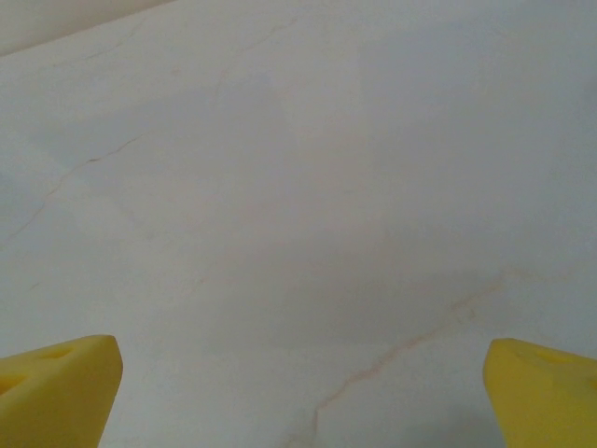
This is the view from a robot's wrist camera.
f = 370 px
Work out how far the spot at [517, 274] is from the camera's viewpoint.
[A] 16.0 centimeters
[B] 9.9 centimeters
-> [A]
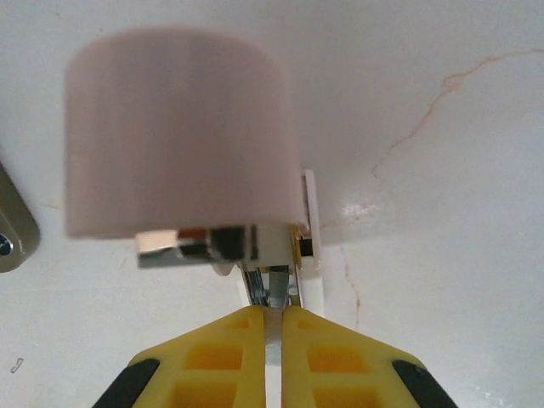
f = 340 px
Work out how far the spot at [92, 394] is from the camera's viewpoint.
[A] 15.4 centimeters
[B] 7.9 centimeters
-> [A]
